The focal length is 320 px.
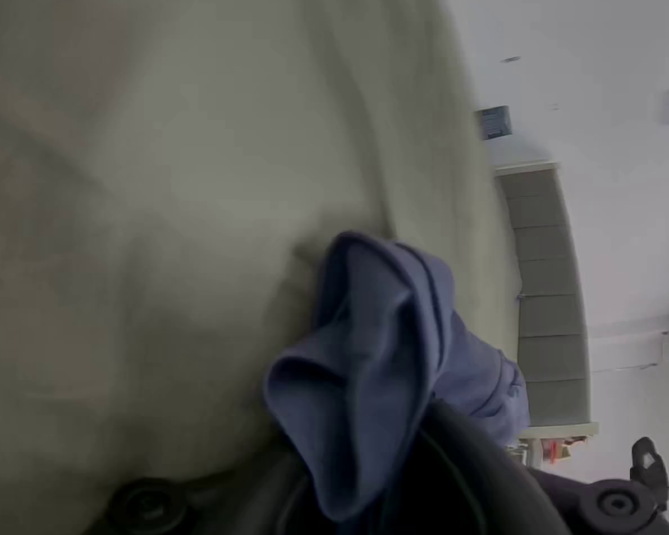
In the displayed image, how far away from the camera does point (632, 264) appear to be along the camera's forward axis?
6.293ft

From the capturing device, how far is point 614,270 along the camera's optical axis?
205.8cm

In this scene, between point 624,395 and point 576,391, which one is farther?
point 624,395

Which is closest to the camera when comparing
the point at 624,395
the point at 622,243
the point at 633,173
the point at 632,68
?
the point at 632,68

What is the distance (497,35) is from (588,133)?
680 millimetres

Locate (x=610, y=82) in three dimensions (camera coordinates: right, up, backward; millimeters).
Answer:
(1074, 723, -778)

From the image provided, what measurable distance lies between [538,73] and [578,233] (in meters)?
1.35

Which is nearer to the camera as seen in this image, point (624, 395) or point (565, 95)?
point (565, 95)

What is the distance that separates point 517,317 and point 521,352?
130 millimetres

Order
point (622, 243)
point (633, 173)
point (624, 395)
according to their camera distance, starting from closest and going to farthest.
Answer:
point (633, 173)
point (622, 243)
point (624, 395)

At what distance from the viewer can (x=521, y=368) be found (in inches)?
37.90

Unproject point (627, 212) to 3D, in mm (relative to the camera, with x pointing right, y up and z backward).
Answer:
(1838, 310, -1406)

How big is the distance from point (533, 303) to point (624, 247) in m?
1.62

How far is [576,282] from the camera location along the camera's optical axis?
0.98 meters

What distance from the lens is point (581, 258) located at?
2.00 metres

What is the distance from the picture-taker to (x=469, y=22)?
31.00 inches

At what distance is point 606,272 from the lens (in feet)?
6.92

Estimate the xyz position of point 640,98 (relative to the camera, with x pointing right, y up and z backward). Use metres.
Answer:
(1.266, 0.690, -0.770)

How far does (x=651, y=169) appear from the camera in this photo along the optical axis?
1.05m

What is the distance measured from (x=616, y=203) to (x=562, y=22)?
1277 mm

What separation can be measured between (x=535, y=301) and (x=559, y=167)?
2.391 ft

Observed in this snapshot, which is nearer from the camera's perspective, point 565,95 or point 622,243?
point 565,95

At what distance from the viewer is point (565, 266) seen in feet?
3.35
